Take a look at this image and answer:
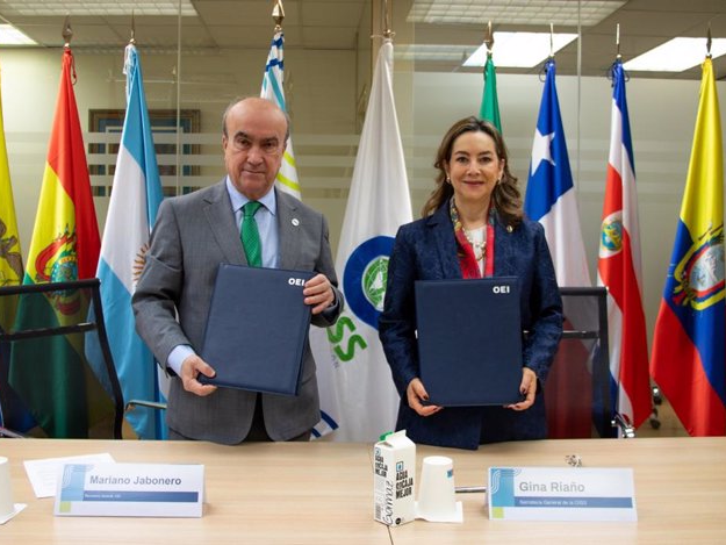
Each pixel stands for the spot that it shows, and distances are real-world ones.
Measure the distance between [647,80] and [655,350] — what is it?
4.81 feet

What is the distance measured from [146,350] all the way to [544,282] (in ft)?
6.17

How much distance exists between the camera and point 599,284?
11.7 feet

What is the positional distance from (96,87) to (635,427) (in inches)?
124

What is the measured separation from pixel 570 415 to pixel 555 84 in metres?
2.04

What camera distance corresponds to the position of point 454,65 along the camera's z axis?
12.9 ft

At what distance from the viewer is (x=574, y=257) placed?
3.42 m

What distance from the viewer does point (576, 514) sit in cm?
146

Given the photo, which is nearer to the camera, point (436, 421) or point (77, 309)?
point (436, 421)

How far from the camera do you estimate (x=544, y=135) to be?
11.4 feet

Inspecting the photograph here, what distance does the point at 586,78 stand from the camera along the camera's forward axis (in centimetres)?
391

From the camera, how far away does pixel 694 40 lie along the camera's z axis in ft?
12.9

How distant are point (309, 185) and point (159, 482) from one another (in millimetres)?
2624

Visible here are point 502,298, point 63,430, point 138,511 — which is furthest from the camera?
point 63,430

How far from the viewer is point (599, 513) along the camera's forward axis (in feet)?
4.80

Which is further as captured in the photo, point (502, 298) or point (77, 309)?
point (77, 309)

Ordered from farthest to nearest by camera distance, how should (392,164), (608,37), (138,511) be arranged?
1. (608,37)
2. (392,164)
3. (138,511)

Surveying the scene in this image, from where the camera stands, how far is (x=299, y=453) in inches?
73.5

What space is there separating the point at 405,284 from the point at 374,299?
1.22 metres

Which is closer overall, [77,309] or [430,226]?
[430,226]

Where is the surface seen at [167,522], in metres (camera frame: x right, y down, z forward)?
(-0.38, 0.48, 1.42)

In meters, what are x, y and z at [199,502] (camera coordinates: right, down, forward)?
(-0.32, 0.45, 1.45)

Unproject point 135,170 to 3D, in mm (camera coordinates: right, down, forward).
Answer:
(-1026, -461, 3327)
